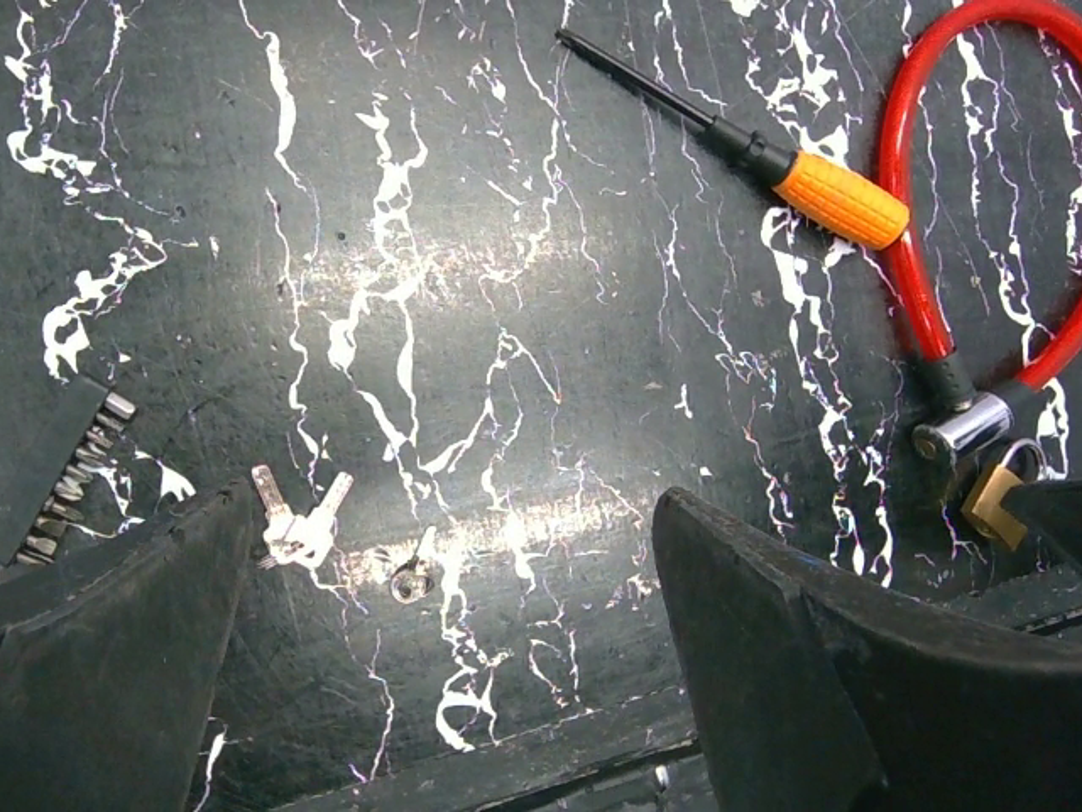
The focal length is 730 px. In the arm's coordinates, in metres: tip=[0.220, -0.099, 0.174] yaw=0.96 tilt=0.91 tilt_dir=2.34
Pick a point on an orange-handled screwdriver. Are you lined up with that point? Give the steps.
Orange-handled screwdriver: at (829, 193)
Spot straight below the gripper: (358, 457)
Gap right in the picture ~ 0.211 m
Gap up in the picture ~ 0.121 m
Picture right, in the arm's axes = (cos(yaw), sin(yaw)) = (cos(0.96), sin(0.96)) = (0.574, 0.819)
Picture up, in the arm's axes = (-sin(yaw), cos(yaw)) = (-0.819, 0.574)
Move = gap right * picture right + gap up * picture up = 0.211 * (0.574, 0.819) + 0.121 * (-0.819, 0.574) = (0.022, 0.242) m
New position = tip + move = (0.220, -0.099) + (0.022, 0.242) = (0.242, 0.143) m
Distance to move = sqrt(0.022**2 + 0.242**2) = 0.243 m
Lined up (within 0.02 m)? 0.243 >= 0.02, so no
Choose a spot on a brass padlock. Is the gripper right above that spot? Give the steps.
Brass padlock: at (983, 511)
Spot straight below the gripper: (358, 457)
Gap right in the picture ~ 0.315 m
Gap up in the picture ~ -0.030 m
Picture right, in the arm's axes = (cos(yaw), sin(yaw)) = (cos(0.96), sin(0.96)) = (0.574, 0.819)
Picture up, in the arm's axes = (-sin(yaw), cos(yaw)) = (-0.819, 0.574)
Move = gap right * picture right + gap up * picture up = 0.315 * (0.574, 0.819) + (-0.030) * (-0.819, 0.574) = (0.205, 0.241) m
New position = tip + move = (0.220, -0.099) + (0.205, 0.241) = (0.425, 0.142) m
Distance to move = sqrt(0.205**2 + 0.241**2) = 0.316 m
Lined up (within 0.02 m)? 0.316 >= 0.02, so no
